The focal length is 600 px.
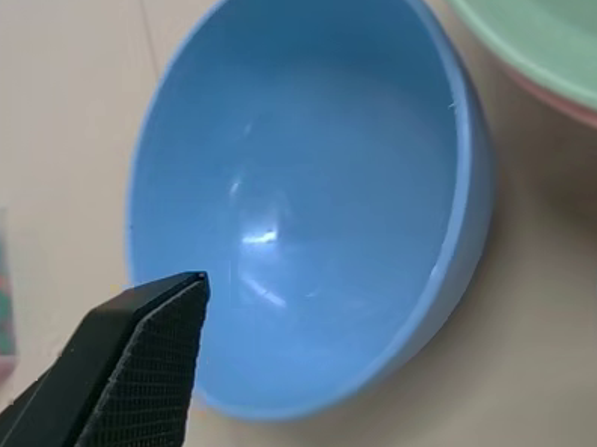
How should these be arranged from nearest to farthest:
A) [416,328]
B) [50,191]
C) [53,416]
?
[53,416]
[416,328]
[50,191]

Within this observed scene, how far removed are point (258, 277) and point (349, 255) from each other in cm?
4.0

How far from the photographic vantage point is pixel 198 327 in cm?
9.8

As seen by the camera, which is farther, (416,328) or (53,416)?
(416,328)

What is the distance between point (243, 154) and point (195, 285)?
15.3 cm

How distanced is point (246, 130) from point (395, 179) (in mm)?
70

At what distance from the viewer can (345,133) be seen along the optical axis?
219 millimetres

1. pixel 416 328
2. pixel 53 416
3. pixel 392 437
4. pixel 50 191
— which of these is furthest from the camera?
pixel 50 191

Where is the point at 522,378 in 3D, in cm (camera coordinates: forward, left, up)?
(16.5, -6.4, -4.5)

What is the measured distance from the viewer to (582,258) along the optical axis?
0.158 meters

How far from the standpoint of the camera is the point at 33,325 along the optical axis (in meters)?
0.381

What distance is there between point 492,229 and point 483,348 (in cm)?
3.6

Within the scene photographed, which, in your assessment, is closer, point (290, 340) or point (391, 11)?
point (391, 11)

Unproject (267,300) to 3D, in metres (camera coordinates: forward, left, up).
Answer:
(0.225, 0.011, -0.029)

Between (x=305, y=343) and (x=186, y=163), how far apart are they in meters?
0.088

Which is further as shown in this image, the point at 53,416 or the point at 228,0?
the point at 228,0

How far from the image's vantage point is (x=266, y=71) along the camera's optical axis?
0.227 m

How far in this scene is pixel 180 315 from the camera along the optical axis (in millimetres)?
89

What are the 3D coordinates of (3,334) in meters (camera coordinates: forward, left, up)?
(0.396, 0.189, -0.072)

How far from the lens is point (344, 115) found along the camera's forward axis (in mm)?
219

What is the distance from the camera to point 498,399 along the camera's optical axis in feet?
0.555

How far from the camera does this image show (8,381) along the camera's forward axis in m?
0.396

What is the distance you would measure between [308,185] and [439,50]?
0.320 ft
